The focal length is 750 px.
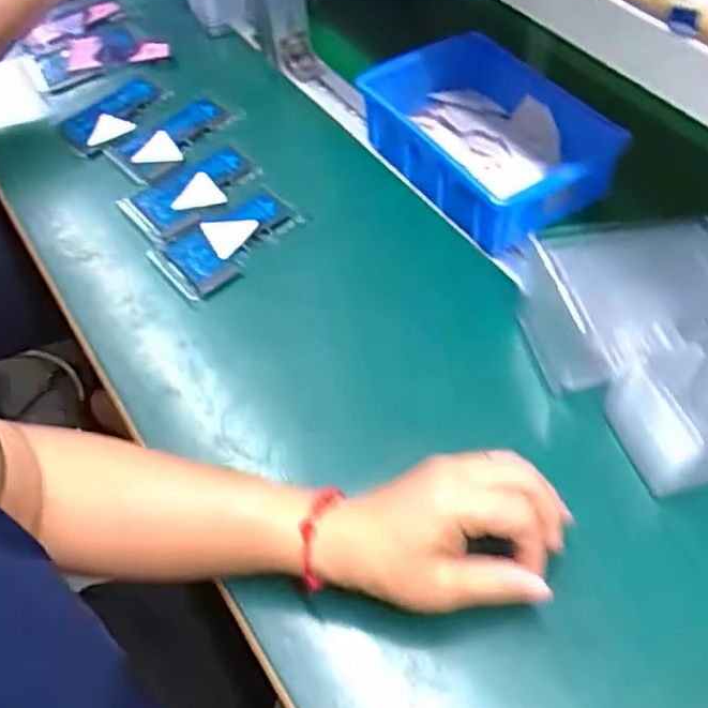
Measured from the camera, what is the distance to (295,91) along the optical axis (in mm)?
748

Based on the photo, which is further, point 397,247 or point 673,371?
point 397,247

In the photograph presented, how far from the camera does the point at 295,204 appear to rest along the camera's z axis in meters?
0.644

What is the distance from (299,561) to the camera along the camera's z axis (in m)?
0.410

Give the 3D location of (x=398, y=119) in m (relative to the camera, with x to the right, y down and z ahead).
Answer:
(0.037, -0.191, 0.610)

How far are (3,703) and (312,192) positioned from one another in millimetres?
479

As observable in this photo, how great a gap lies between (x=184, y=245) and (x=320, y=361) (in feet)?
0.491

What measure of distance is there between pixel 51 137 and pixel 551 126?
48.3 cm

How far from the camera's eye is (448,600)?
39.4cm

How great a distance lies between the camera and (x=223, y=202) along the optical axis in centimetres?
65.3

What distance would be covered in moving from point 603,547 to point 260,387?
0.946 ft

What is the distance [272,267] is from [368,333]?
0.096m

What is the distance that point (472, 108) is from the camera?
26.11 inches

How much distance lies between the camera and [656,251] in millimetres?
496

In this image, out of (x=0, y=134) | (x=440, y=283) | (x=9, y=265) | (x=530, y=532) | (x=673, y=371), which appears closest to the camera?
(x=530, y=532)

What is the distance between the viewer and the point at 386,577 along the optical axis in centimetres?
39.6

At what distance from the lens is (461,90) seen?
2.186ft

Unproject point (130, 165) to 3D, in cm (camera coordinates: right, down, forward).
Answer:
(-20.4, -17.2, 68.2)

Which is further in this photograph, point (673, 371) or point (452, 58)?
point (452, 58)

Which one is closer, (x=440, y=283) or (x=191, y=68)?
(x=440, y=283)

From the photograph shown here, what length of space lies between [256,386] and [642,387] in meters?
0.298

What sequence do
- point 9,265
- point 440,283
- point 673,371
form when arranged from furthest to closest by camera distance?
1. point 9,265
2. point 440,283
3. point 673,371

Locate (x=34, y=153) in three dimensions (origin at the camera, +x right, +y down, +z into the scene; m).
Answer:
(-0.321, -0.202, 0.751)
